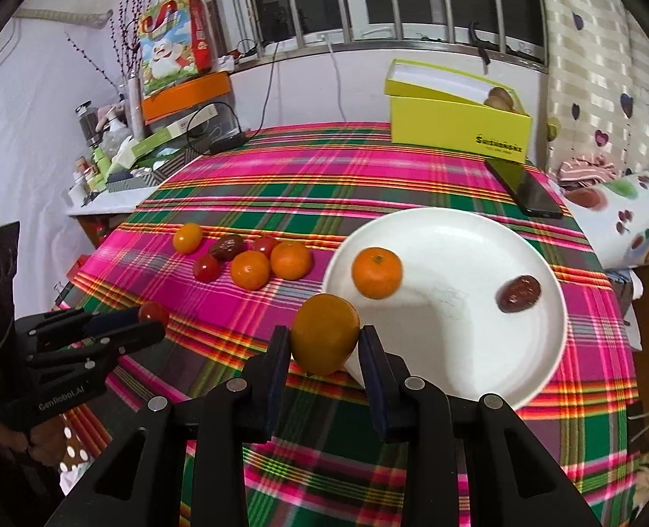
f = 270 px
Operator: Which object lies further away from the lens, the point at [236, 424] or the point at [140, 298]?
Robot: The point at [140, 298]
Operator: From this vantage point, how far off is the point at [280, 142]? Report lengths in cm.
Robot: 54.8cm
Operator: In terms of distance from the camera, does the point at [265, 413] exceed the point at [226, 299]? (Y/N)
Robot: N
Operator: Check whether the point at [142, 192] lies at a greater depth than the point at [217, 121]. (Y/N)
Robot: N
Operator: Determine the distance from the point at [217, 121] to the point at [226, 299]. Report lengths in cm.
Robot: 72.6cm
